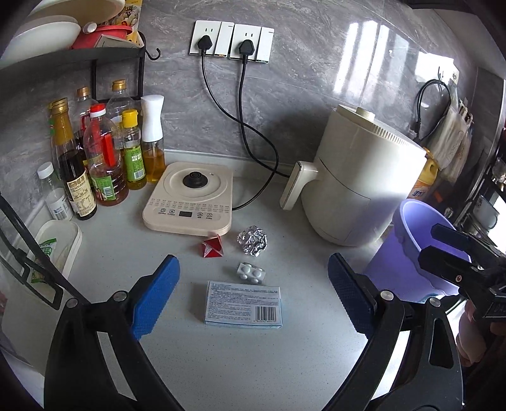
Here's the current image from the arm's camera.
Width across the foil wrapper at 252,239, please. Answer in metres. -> 0.046m
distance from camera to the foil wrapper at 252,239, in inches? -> 12.5in
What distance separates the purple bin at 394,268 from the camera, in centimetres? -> 22.0cm
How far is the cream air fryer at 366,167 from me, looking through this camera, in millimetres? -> 272mm
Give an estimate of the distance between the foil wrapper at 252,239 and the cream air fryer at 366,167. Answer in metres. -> 0.223m
